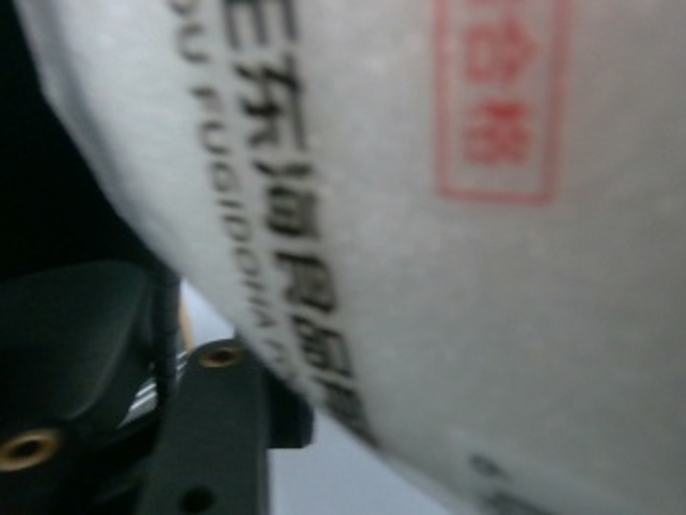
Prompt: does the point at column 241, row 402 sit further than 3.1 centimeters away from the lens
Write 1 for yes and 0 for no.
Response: 1

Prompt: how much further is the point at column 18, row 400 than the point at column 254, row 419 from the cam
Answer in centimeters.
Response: 8.7 centimeters

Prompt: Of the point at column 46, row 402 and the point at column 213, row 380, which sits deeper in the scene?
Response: the point at column 46, row 402

